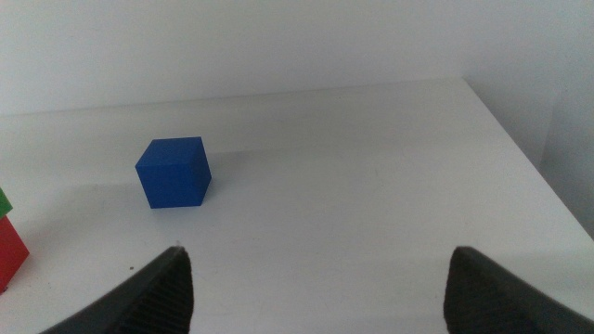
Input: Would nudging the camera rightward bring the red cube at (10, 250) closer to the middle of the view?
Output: No
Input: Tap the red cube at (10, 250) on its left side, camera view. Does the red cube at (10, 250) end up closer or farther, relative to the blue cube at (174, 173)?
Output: Closer
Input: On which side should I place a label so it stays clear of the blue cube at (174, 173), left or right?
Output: Right
